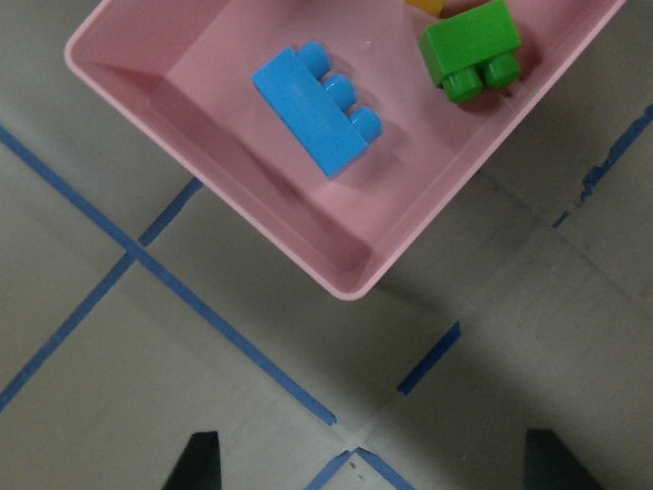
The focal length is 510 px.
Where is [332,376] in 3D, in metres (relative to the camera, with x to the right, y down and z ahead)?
(0.005, 0.107, 0.414)

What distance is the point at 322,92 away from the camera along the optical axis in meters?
0.38

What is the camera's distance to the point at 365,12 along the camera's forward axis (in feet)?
1.34

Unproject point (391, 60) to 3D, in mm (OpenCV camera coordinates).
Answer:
(52, -147, 409)

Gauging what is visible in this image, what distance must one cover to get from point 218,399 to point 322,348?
94mm

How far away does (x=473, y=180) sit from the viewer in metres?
0.41

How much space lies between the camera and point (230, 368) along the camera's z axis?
41.7 centimetres

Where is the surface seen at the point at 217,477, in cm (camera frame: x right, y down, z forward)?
(-3.1, 6.5, 14.3)

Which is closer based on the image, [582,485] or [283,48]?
[582,485]

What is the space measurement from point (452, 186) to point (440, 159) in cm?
9.7

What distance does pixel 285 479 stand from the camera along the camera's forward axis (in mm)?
416

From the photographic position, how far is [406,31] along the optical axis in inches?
16.10

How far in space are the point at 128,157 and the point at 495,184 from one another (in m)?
0.30

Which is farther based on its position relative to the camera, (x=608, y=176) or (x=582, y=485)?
(x=608, y=176)

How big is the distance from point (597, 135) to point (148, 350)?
1.315 feet

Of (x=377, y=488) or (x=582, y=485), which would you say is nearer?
(x=582, y=485)

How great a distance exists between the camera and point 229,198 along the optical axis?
0.31 m

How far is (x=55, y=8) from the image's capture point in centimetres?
42.0

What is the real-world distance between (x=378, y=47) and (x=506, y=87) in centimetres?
10.6

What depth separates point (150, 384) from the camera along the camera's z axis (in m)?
0.42

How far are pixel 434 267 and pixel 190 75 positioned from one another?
24.8 centimetres
